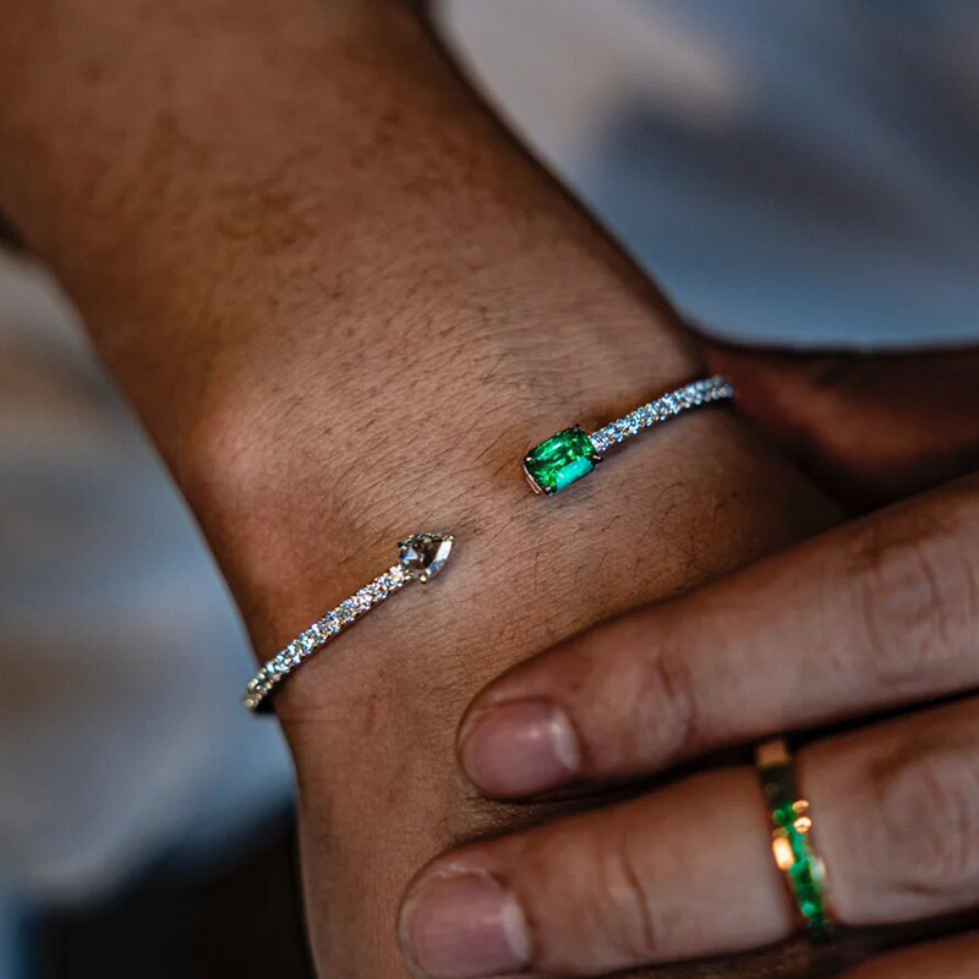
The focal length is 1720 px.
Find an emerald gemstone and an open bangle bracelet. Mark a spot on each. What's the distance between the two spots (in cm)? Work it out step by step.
Emerald gemstone: pixel (561, 460), depth ≈ 18.4 cm
Open bangle bracelet: pixel (436, 546), depth ≈ 18.3 cm
Offset across the image ≈ 1.6 cm
Depth offset = 18.4 - 18.3 = 0.1 cm
Total distance = √(offset across the image² + depth offset²) = √(1.6² + 0.1²) = 1.6 cm
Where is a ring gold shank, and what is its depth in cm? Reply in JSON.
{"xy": [796, 841], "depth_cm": 16.8}
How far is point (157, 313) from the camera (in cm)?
20.5
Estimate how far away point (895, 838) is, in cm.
16.7
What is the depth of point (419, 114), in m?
0.212
